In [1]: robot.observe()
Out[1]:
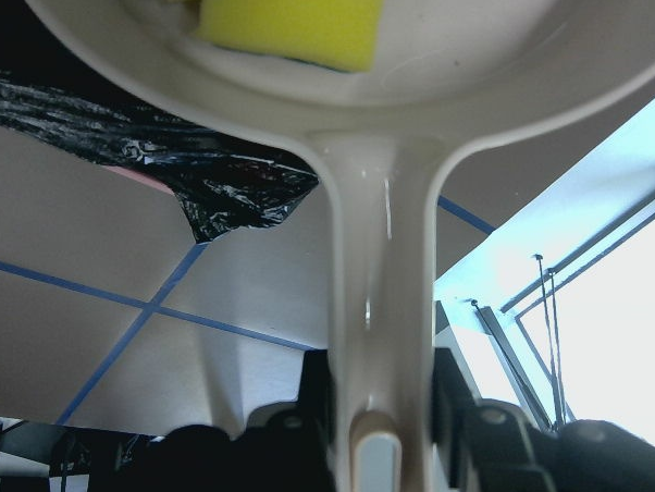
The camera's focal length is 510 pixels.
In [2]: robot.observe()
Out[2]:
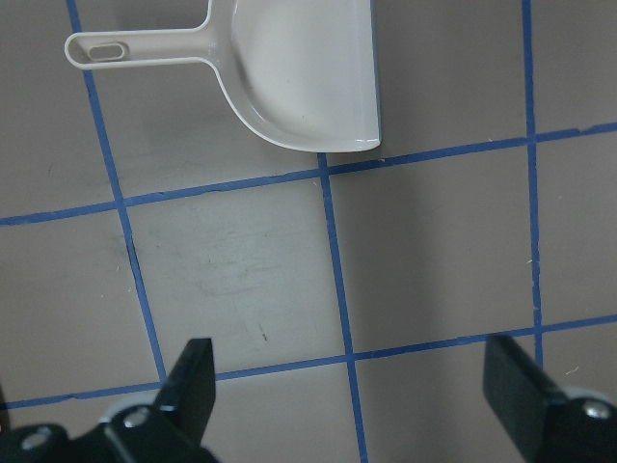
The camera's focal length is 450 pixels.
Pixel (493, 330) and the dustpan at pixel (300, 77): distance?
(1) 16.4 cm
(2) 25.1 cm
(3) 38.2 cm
3
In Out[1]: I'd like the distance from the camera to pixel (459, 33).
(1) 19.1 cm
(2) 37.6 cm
1
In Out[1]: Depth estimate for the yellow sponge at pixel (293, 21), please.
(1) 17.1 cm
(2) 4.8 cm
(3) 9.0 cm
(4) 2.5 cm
1
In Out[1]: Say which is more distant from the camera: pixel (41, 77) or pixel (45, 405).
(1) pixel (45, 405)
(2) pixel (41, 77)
1
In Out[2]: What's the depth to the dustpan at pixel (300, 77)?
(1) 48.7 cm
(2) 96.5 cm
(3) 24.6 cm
1
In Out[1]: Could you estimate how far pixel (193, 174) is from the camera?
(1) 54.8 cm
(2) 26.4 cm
2
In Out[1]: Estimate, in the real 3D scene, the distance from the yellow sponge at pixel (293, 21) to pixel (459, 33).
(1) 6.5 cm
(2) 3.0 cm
1
